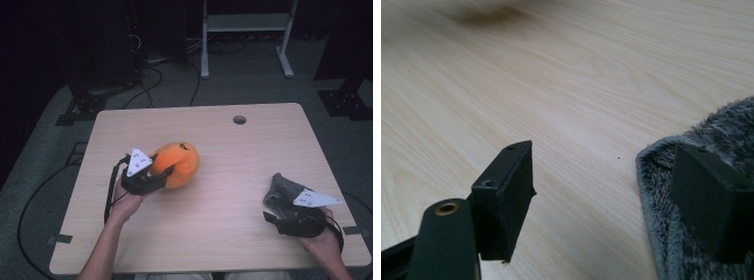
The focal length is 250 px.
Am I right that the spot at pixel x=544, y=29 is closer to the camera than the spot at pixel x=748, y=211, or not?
nope
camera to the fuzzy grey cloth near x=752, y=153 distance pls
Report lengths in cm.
11.9
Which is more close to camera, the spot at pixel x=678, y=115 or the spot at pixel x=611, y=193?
spot at pixel x=611, y=193
